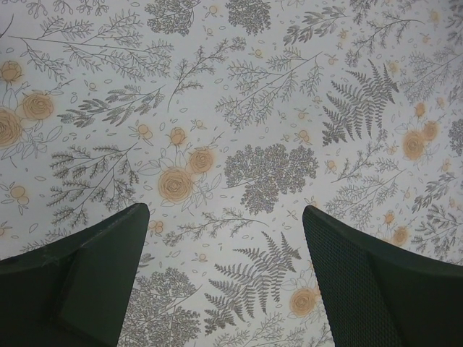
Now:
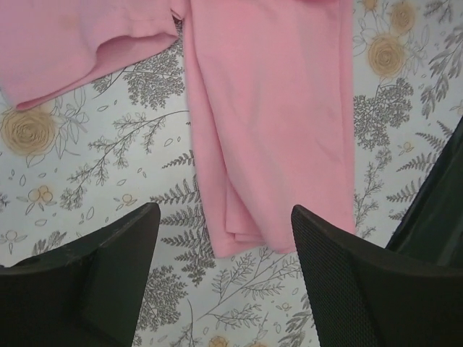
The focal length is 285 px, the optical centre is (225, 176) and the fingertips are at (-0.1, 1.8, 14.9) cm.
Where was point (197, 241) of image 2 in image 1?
[224, 306]
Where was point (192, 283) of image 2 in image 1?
[204, 332]
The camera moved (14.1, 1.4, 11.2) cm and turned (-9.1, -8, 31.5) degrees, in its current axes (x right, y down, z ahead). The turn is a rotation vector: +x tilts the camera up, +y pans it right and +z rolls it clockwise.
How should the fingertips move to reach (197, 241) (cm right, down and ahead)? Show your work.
Same point in image 1: (224, 306)
Lens distortion: small
With the camera's turn undone = (224, 306) rotated by (9.1, 8, -31.5) degrees = (316, 231)
Disparity in x = 316 - 197 = 119 px
Pixels from centre = 316 - 225 = 91 px
Depth = (focal length * move right - pixels from centre * move ahead) / disparity = (285 * 14.1 - 91 * 11.2) / 119 = (4018.5 - 1019.2) / 119 = 2999.3 / 119 = 25.2 cm
Right of the camera = (x - centre x) * depth / focal length = (197 - 225) * 25.2 / 285 = -2.5 cm
Down from the camera = (y - centre y) * depth / focal length = (241 - 176) * 25.2 / 285 = 5.7 cm
From the fingertips = (right, down, depth) - fingertips = (-2.5, 5.7, 25.2) - (-0.1, 1.8, 14.9) = (-2.4, 3.9, 10.3) cm
Is that point where the fingertips would close? no
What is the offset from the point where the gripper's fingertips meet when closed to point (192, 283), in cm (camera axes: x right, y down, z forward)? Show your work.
Same point in image 1: (204, 332)
Lens distortion: small
With the camera's turn undone = (204, 332) rotated by (9.1, 8, -31.5) degrees = (311, 260)
Disparity in x = 311 - 192 = 119 px
Pixels from centre = 311 - 225 = 86 px
Depth = (focal length * move right - pixels from centre * move ahead) / disparity = (285 * 14.1 - 86 * 11.2) / 119 = (4018.5 - 963.2) / 119 = 3055.3 / 119 = 25.7 cm
Right of the camera: about -3.0 cm
Down from the camera: about 9.8 cm
From the fingertips = (right, down, depth) - fingertips = (-3.0, 9.8, 25.7) - (-0.1, 1.8, 14.9) = (-2.9, 8.0, 10.8) cm
Is that point where the fingertips would close? no
